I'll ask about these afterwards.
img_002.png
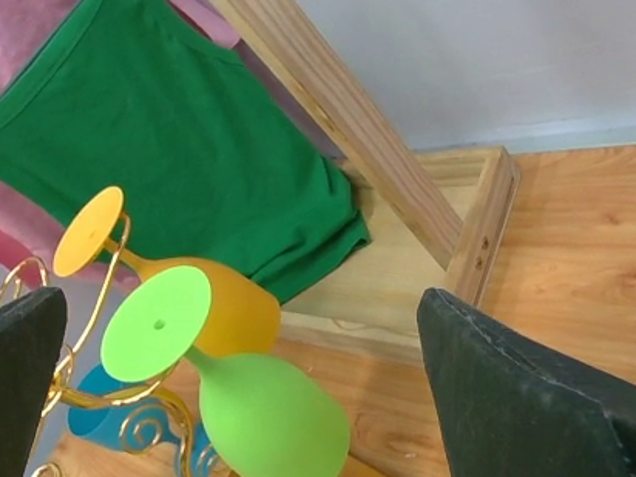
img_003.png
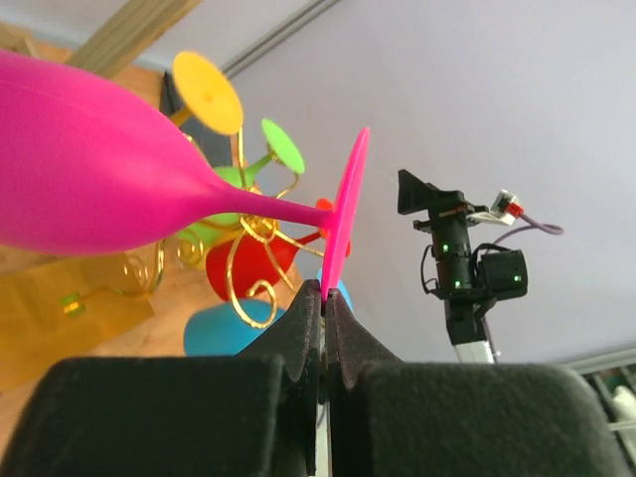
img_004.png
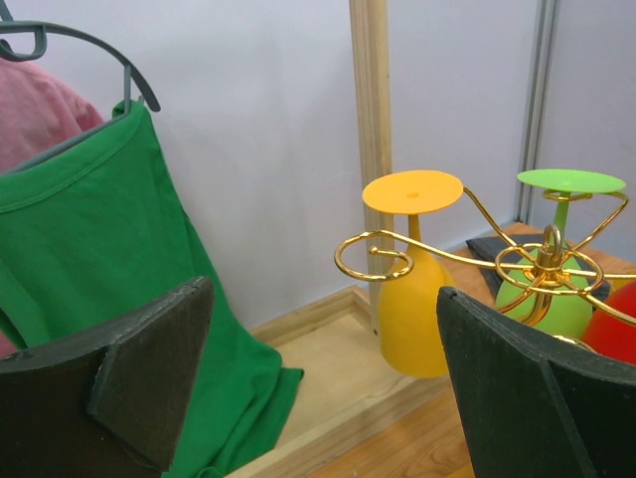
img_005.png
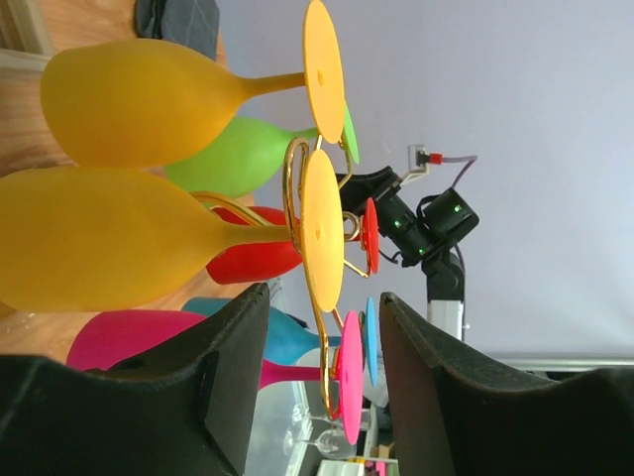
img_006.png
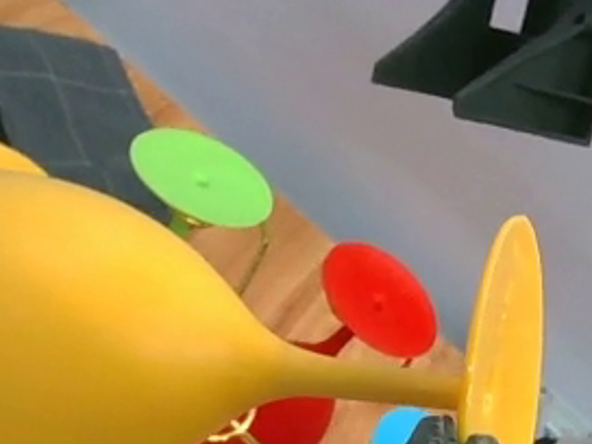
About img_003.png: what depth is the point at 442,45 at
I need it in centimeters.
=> It's 86 cm away.
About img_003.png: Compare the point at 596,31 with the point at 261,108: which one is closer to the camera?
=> The point at 596,31, by the look of it.
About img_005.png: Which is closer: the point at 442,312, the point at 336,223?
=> It looks like the point at 336,223 is nearer.
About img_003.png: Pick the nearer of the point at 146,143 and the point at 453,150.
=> The nearer one is the point at 146,143.
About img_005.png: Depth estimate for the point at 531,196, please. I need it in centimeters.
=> Looks like 84 cm.
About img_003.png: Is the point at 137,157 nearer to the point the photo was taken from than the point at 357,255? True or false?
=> true
